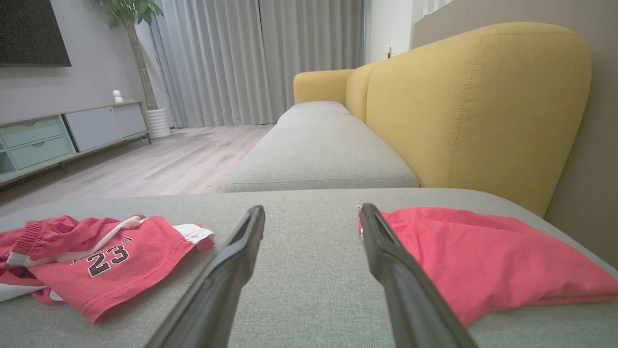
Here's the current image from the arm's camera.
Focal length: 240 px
the spot at pixel 472,281 distance to camera (inches): 8
the spot at pixel 138,21 camera depth (inches): 105
the spot at pixel 175,170 behind the spot at pixel 237,280 (depth) (inches): 69
front-most of the spot at pixel 364,70, the spot at pixel 153,265: spot at pixel 153,265
